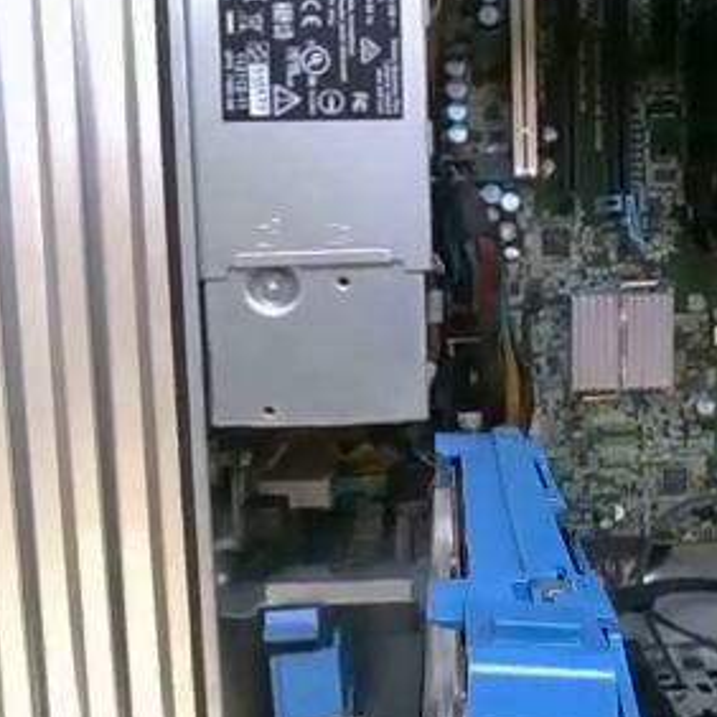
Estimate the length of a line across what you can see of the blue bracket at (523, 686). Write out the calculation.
Physical size: about 1.9 cm
Opposite edges: (465, 693), (629, 674)
Size in the image = sqrt((629 - 465)^2 + (693 - 674)^2) = 165 px
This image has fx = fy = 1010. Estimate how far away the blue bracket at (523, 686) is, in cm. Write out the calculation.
Depth = focal length * physical size / size in the image = 1010 * 1.9 / 165 = 11.6 cm
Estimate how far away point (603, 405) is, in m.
0.435
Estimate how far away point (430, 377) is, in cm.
29.9
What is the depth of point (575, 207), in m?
0.426
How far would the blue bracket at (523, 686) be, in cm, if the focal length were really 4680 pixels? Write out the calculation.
Depth = focal length * physical size / size in the image = 4680 * 1.9 / 165 = 53.9 cm
